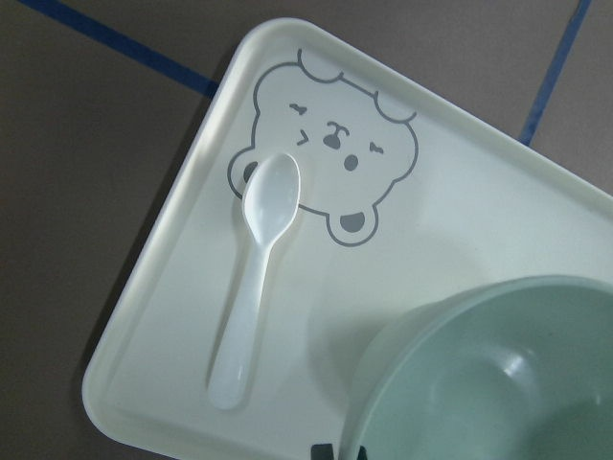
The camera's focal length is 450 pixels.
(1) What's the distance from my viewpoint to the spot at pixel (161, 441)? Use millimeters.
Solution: ~263 mm
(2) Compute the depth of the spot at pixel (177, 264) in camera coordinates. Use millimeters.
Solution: ~261 mm
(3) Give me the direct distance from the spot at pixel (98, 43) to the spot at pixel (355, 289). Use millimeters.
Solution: ~208 mm
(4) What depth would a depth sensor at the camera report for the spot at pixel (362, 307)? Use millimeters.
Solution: ~289 mm
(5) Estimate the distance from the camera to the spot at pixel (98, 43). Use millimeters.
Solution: ~245 mm
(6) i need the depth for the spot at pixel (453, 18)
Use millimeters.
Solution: ~290 mm
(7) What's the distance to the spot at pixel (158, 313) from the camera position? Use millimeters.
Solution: ~260 mm
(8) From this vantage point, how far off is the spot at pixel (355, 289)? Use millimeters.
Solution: ~288 mm
